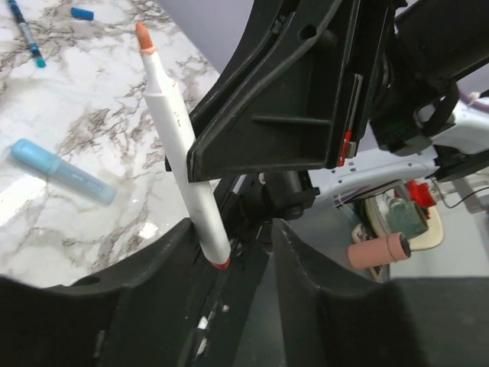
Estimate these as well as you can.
<question>Should someone push the dark blue pen at (31,42) rightward, as the camera sees it, to bring it within the gripper's reach?</question>
<answer>Yes.</answer>
<question>A scan reads the image's pixels row by row starting from the bottom. Which does it reach first, the pale blue marker at (29,153) or the dark blue pen at (31,42)?</question>
<answer>The pale blue marker.</answer>
